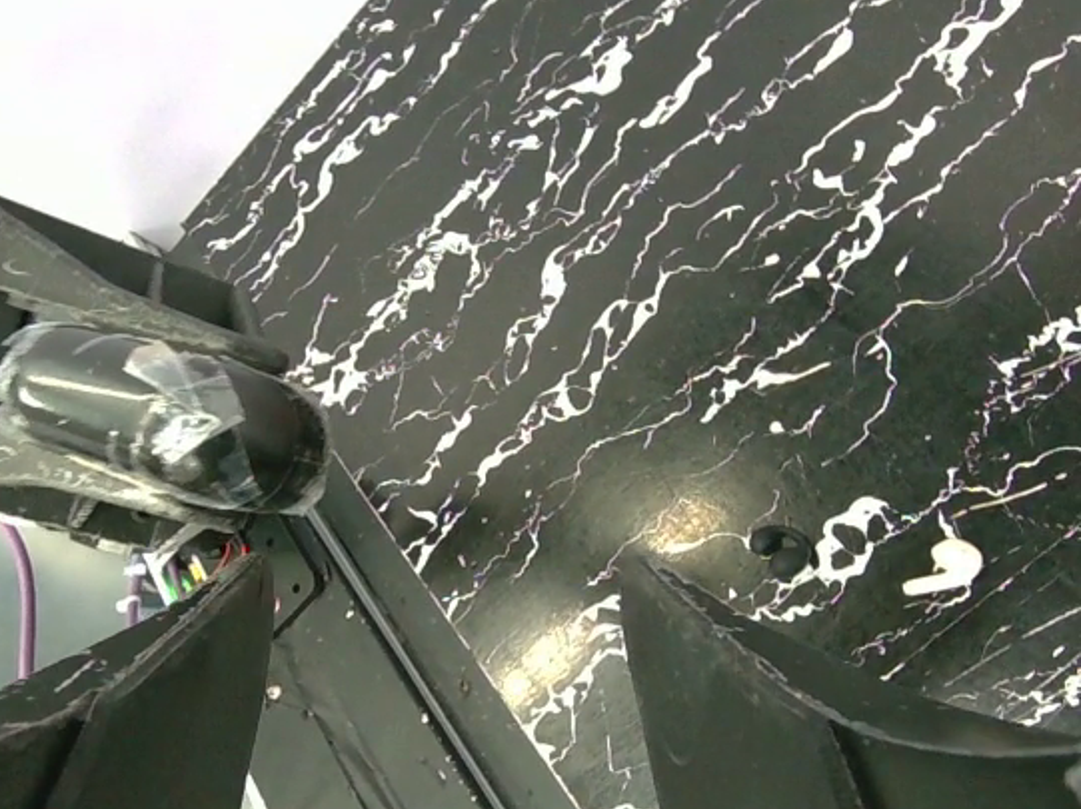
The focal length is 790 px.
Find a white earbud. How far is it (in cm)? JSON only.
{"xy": [958, 560], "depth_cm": 32.8}
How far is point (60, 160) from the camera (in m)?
0.623
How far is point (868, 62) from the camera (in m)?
0.401
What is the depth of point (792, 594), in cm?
35.7
